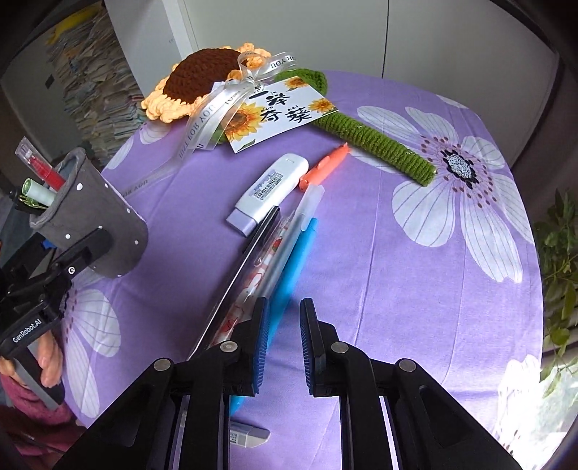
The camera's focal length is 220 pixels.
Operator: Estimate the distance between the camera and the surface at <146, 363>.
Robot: The camera is 0.123 m from the surface at <146, 363>.
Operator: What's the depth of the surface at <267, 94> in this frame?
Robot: About 0.203 m from the camera.
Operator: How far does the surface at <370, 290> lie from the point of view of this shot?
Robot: Close to 0.136 m.
